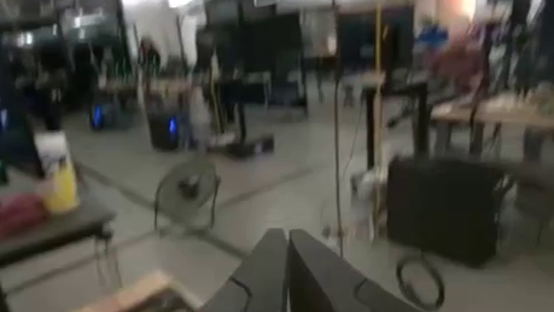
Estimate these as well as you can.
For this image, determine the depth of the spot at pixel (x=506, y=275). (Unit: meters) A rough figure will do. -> 2.28 meters
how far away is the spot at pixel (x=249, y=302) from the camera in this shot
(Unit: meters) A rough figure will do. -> 0.06 meters
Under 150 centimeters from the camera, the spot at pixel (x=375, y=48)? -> No
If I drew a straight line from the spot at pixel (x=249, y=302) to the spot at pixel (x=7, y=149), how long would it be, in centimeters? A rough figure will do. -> 118 centimeters
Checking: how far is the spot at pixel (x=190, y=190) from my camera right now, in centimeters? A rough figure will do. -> 313 centimeters
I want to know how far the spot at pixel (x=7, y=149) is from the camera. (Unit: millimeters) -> 1000 millimeters
